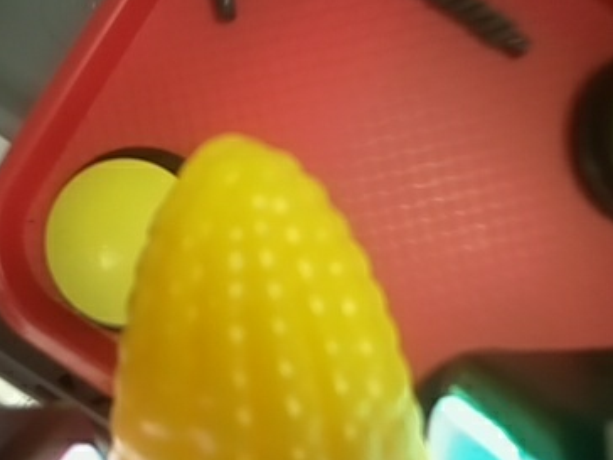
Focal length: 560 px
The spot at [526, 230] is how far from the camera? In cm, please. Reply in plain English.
26.1 centimetres or so.
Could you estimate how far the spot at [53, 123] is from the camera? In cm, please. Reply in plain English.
Depth: 24.3 centimetres.
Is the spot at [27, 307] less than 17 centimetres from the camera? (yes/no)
No
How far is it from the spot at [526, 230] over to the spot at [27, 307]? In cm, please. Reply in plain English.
Close to 23.2 centimetres.
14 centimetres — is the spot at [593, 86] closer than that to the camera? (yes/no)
No
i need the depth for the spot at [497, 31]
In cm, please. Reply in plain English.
Depth: 25.8 centimetres.
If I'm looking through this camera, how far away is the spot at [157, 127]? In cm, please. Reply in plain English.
Depth: 25.4 centimetres.
